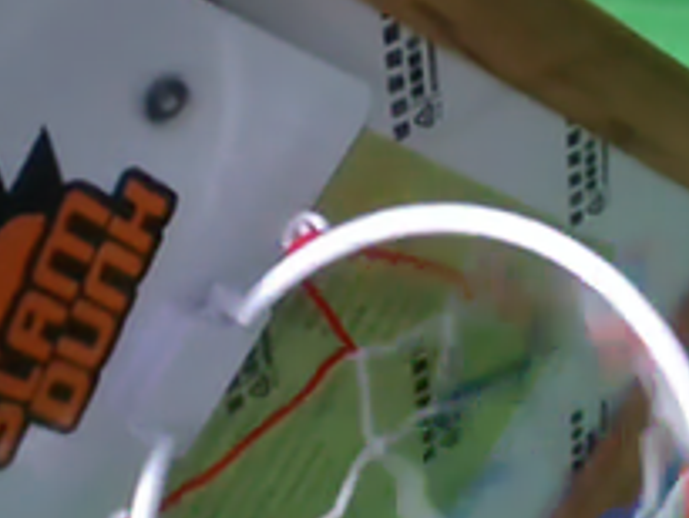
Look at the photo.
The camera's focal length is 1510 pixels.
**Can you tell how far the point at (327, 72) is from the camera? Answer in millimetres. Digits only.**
354

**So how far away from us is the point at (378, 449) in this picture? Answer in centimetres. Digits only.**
41.7

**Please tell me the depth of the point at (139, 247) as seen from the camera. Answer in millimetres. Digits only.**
343

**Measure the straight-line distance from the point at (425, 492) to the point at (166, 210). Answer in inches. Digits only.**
5.5

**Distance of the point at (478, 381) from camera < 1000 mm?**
Yep.

